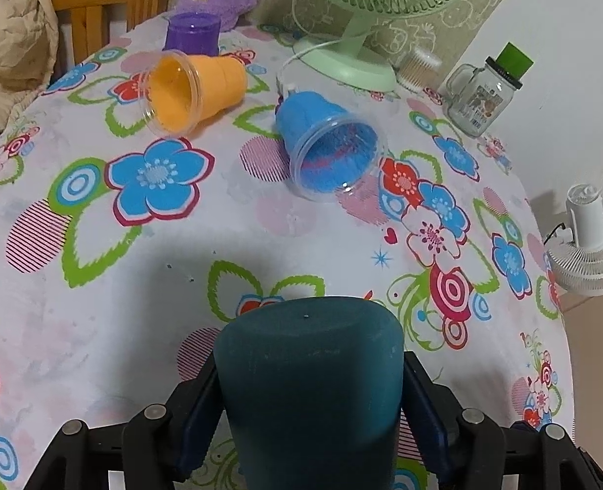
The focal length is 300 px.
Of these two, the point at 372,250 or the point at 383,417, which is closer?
the point at 383,417

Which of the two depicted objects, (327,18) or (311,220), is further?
(327,18)

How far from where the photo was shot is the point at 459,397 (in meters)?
0.19

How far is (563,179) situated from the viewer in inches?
23.61

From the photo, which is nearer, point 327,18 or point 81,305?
point 81,305

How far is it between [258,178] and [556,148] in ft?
2.50

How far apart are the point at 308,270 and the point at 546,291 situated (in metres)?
0.33

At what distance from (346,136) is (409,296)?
0.14 meters

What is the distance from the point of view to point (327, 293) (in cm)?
20.3

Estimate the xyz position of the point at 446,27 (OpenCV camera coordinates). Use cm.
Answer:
(26.0, -41.3, 41.0)

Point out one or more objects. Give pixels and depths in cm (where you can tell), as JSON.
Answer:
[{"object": "dark teal cup", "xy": [308, 413], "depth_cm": 7.7}, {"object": "purple cup", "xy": [191, 29], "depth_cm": 22.0}, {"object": "white fan", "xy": [590, 245]}, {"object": "green fan", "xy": [357, 2]}, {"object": "cotton swab tub", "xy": [418, 66], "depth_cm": 42.9}, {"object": "glass jar", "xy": [480, 93]}]

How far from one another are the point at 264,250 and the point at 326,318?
4.76 inches

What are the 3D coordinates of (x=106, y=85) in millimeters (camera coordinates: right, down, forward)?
(-219, -185, 256)

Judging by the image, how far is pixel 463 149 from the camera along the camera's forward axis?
1.333ft

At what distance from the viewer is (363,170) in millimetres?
250

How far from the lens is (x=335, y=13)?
0.43 metres

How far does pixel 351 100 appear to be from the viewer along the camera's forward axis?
36.2 cm

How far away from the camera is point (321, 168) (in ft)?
0.85
